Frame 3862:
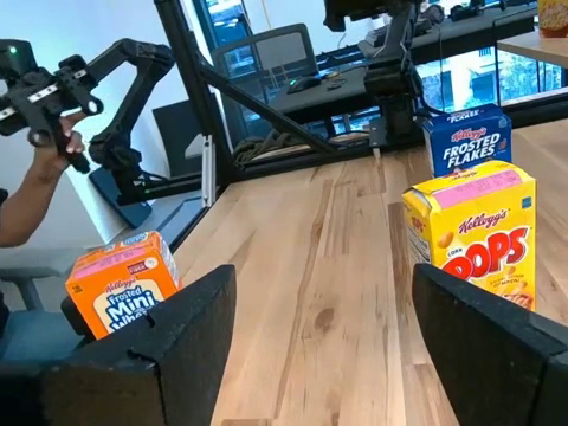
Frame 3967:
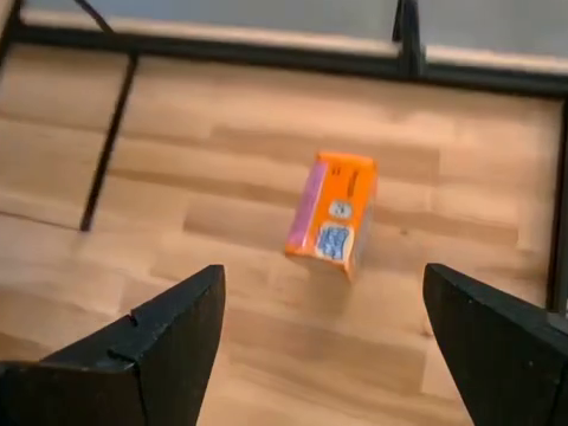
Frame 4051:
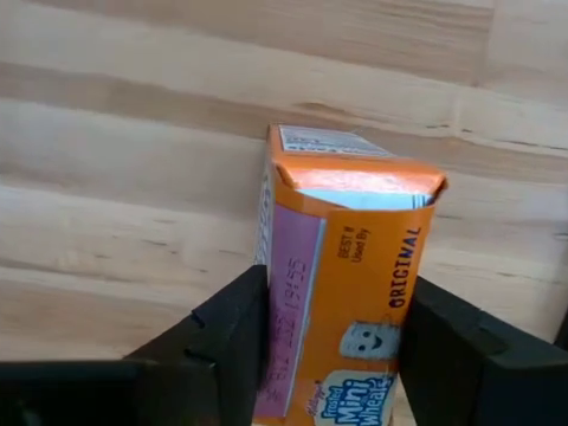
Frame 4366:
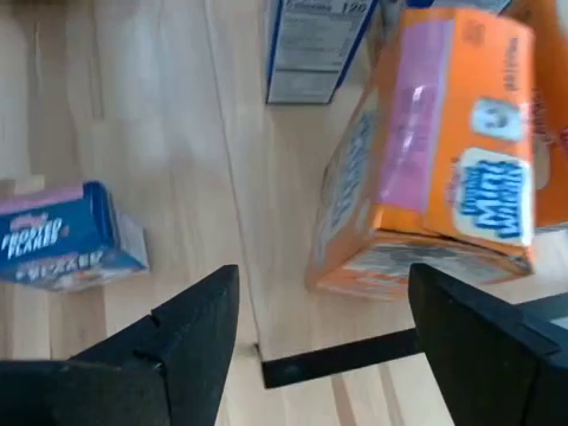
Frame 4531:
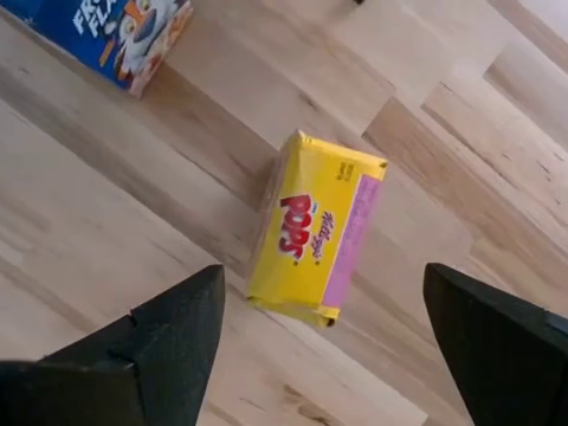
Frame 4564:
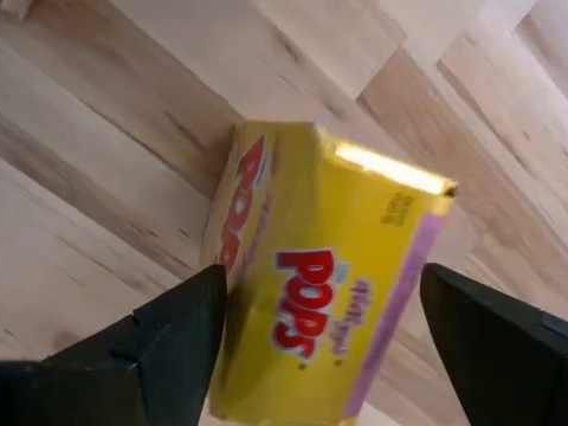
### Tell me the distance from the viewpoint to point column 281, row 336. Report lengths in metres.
0.086m

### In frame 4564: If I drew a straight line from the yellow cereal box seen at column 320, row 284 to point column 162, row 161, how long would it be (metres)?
0.136m

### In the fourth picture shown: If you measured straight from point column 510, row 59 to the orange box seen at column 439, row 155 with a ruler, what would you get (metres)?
0.036m

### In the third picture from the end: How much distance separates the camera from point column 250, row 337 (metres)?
0.333m

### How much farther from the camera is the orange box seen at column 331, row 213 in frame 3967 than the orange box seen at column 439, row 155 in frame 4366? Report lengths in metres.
0.143m

